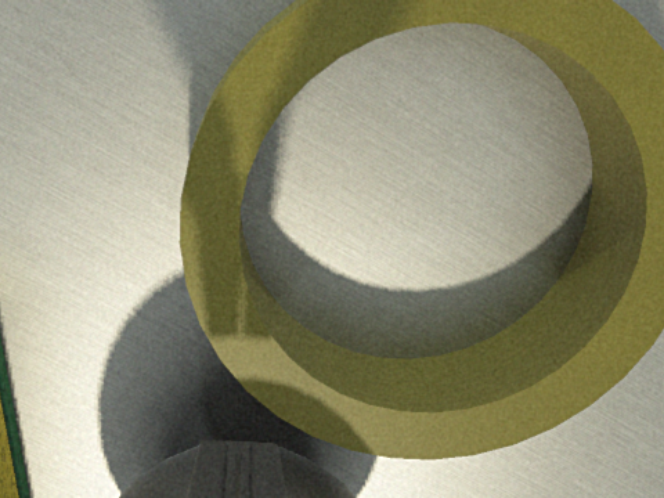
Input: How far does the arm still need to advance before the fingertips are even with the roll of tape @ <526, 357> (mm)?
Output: Looks like 41 mm.
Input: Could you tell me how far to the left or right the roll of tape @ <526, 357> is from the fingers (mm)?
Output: Something like 60 mm right.
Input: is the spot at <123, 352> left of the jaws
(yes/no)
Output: Yes.
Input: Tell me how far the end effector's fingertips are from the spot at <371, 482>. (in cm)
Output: roughly 7.3 cm
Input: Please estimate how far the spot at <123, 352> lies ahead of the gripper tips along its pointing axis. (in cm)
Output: Around 5.4 cm forward.
